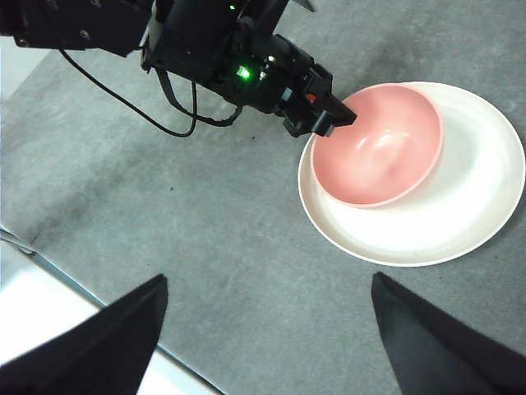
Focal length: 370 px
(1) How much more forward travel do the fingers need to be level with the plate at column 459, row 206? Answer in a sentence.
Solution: Projected onto the approach axis, the distance from the fingertips to the plate at column 459, row 206 comes to 20.5 cm.
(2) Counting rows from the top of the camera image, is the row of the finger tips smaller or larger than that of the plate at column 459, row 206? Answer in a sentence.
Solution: The row number is larger for the finger tips.
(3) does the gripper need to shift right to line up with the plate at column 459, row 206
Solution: Yes.
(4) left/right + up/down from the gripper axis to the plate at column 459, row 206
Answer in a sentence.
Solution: The sideways and vertical offset from the gripper's axis to the plate at column 459, row 206 is 17.1 cm right and 5.8 cm down.
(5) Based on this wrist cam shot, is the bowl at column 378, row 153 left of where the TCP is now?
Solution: No.
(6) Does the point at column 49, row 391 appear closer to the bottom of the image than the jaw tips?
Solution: Yes.
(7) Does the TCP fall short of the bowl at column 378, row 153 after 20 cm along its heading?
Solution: Yes.
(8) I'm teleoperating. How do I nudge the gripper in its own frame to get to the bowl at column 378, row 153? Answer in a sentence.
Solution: In the end effector's own frame, reaching the bowl at column 378, row 153 takes a move of 11.3 cm right, 2.6 cm down and 27.4 cm forward.
